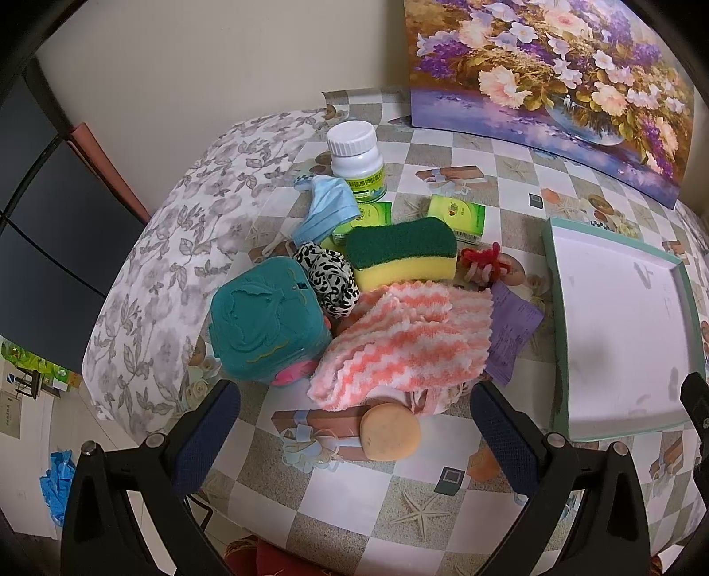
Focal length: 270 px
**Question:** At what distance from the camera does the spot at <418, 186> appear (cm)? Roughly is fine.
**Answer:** 33

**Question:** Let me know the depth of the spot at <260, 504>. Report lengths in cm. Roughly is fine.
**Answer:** 20

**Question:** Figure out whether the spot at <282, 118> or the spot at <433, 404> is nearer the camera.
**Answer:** spot at <433, 404>

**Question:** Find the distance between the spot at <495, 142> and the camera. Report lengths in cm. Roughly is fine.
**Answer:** 35

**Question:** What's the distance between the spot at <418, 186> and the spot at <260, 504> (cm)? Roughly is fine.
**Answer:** 41

